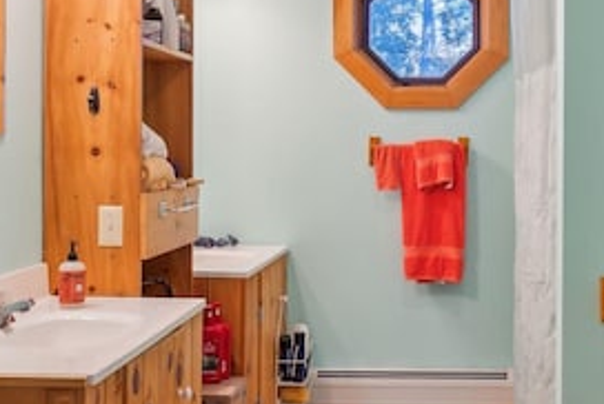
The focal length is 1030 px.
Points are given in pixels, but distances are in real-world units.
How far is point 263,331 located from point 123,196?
1.22m

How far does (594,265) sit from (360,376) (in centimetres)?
191

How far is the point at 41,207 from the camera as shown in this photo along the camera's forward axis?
9.56 feet

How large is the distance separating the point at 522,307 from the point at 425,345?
2.24ft

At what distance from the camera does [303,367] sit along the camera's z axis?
4263 mm

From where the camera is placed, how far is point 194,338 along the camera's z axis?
2.80 metres

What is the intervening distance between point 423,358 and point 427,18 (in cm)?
152

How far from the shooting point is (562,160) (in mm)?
2825

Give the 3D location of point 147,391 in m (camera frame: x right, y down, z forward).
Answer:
(-0.34, 0.42, 2.37)

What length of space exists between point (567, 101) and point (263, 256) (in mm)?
1656

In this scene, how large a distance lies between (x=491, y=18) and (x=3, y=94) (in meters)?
2.42

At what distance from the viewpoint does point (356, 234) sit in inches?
179

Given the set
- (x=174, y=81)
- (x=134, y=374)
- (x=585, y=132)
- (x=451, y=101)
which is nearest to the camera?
(x=134, y=374)

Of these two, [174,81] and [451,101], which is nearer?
[174,81]

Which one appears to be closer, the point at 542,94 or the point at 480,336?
the point at 542,94

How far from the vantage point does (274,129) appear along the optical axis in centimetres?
458

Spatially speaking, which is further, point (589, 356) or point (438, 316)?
point (438, 316)

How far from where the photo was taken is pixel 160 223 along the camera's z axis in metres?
3.05

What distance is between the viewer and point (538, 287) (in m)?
3.72

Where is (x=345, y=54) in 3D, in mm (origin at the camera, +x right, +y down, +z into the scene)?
(191, -649, 4506)

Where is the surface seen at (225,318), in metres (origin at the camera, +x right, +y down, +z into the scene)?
(-0.27, 0.41, 3.74)

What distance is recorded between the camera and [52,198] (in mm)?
2921

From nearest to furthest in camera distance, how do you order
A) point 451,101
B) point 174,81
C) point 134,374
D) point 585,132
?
point 134,374, point 585,132, point 174,81, point 451,101
